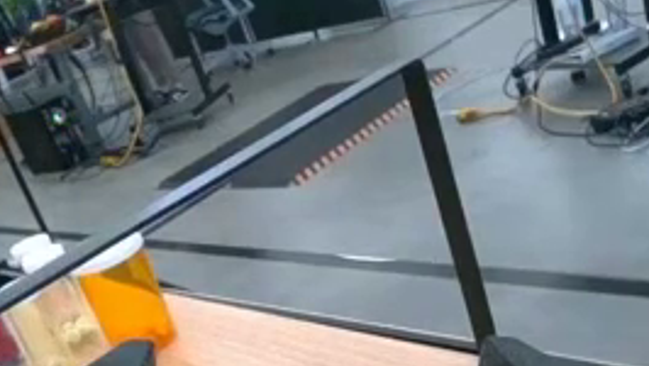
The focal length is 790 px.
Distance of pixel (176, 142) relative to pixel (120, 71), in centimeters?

Around 50.5 centimeters

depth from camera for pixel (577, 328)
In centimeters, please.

Around 184.0 centimeters

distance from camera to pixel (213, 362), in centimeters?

Around 41.3 centimeters

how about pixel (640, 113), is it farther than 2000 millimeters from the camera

Yes

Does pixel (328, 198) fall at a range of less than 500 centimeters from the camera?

Yes

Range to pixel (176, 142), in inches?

Around 156.4 inches

